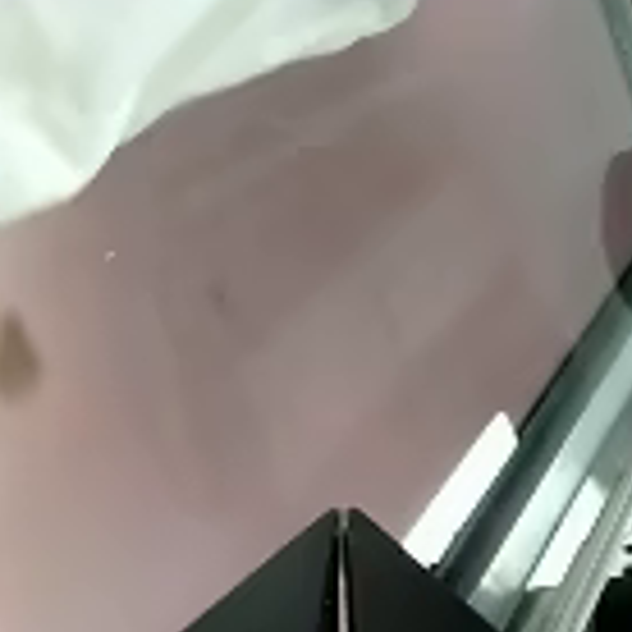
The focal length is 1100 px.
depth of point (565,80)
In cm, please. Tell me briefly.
Roughly 99.5 cm.
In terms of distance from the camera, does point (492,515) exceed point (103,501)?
yes
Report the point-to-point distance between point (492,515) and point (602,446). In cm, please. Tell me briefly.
I get 18.2 cm.
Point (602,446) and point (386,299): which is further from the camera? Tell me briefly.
Point (602,446) is the more distant one.
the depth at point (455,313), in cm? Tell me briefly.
The depth is 80.4 cm.
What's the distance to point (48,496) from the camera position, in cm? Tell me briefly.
Estimated at 48.7 cm.
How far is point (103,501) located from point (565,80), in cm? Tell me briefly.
65.4 cm or so.
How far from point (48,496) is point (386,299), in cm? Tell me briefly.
Around 31.0 cm, point to point.
